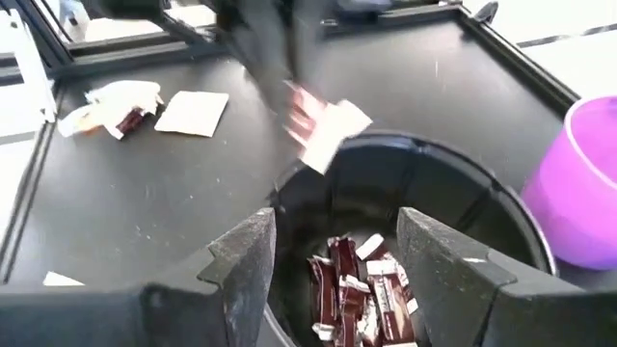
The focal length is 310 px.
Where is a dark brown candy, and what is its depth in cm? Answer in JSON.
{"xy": [384, 280], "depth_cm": 28.6}
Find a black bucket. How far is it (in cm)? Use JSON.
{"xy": [395, 170], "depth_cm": 26.2}
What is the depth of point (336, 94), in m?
0.476
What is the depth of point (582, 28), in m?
2.198
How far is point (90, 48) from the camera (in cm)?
52.2
